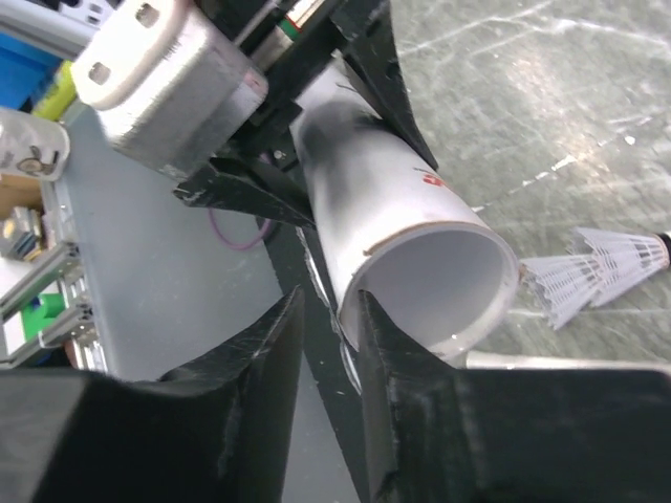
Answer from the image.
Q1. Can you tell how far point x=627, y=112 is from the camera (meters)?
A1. Looks like 0.337 m.

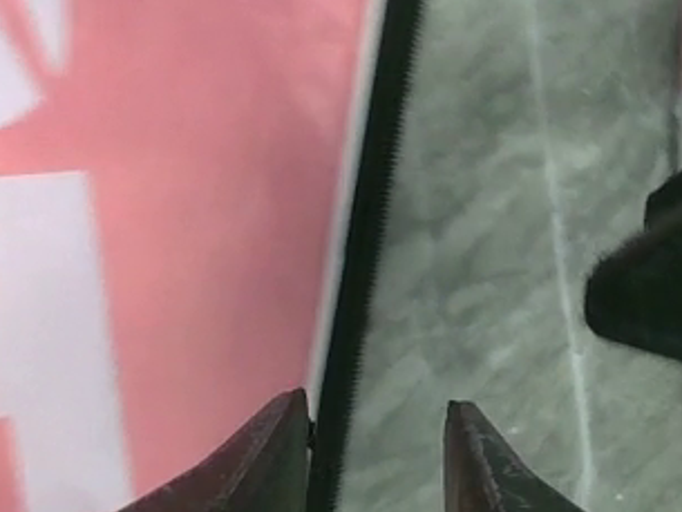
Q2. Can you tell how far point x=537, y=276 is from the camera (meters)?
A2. Looks like 0.252 m.

